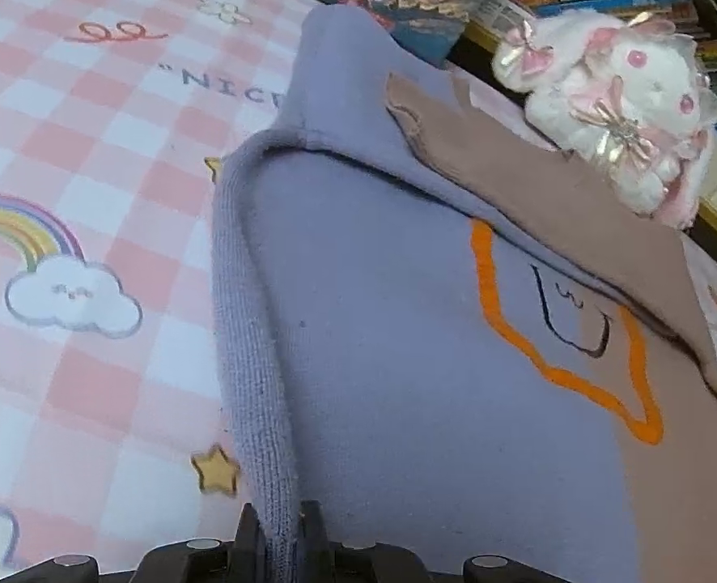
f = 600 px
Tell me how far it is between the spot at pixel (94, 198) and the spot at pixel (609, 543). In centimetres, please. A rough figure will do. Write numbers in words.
Twenty-four centimetres.
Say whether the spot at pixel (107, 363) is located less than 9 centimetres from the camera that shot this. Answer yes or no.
No.
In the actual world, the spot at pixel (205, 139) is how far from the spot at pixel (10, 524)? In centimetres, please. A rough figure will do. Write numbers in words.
Nineteen centimetres.
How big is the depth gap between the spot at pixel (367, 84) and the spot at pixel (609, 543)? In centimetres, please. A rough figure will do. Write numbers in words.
Thirteen centimetres.
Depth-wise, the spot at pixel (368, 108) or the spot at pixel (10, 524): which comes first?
The spot at pixel (10, 524).
